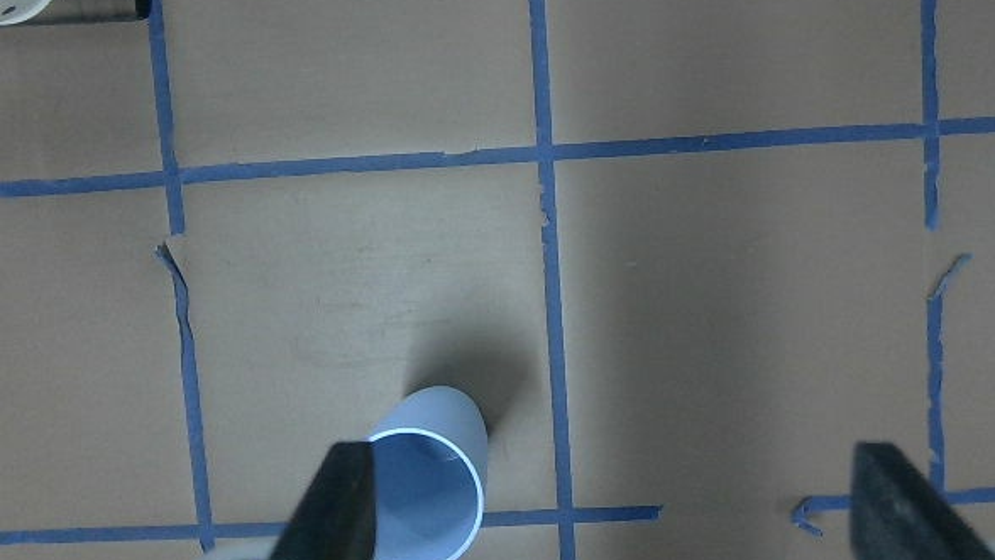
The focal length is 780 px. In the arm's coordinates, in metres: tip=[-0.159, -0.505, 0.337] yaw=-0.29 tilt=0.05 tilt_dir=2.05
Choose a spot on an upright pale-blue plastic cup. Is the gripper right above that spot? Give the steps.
Upright pale-blue plastic cup: at (427, 501)
Spot straight below the gripper: (583, 233)
Gap right in the picture ~ -0.097 m
Gap up in the picture ~ -0.160 m
Picture right, in the arm's axes = (cos(yaw), sin(yaw)) = (cos(-0.29), sin(-0.29)) = (0.958, -0.286)
Picture up, in the arm's axes = (-sin(yaw), cos(yaw)) = (0.286, 0.958)
Move = gap right * picture right + gap up * picture up = -0.097 * (0.958, -0.286) + (-0.160) * (0.286, 0.958) = (-0.139, -0.126) m
Goal = tip + move = (-0.159, -0.505) + (-0.139, -0.126) = (-0.298, -0.631) m
Distance to move = sqrt((-0.139)**2 + (-0.126)**2) = 0.188 m
Lined up (within 0.02 m)? 0.188 >= 0.02, so no
